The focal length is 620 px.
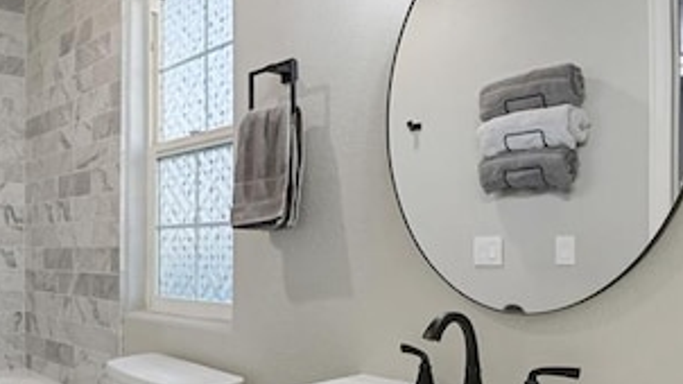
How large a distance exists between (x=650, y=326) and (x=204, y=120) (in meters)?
1.62

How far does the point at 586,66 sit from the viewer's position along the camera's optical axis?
1401 millimetres

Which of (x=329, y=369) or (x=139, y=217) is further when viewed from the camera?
(x=139, y=217)

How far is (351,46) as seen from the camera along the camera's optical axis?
70.1 inches

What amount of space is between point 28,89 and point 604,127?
2.88 meters

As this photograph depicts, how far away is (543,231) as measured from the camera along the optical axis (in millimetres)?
1416

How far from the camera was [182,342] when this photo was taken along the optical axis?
2.17 metres

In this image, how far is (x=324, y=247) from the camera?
5.85ft

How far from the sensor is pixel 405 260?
1612 mm

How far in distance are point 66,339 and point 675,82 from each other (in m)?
2.55

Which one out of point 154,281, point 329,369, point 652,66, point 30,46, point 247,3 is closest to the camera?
point 652,66

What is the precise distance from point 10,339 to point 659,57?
3.05 m

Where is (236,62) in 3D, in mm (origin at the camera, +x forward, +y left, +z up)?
(2093, 363, 426)

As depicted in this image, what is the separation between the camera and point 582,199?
138 centimetres

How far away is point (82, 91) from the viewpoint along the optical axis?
276cm

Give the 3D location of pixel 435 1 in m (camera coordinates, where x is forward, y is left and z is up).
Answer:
(1.62, -0.20, 0.44)

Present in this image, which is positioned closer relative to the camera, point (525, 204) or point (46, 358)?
point (525, 204)

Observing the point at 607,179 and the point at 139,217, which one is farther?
the point at 139,217

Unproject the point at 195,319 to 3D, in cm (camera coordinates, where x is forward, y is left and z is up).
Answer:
(221, 54, -47)

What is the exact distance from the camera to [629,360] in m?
1.28

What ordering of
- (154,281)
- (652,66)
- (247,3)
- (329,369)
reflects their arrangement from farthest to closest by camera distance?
(154,281), (247,3), (329,369), (652,66)

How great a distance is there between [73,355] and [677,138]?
2462 millimetres

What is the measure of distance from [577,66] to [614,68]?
67 mm
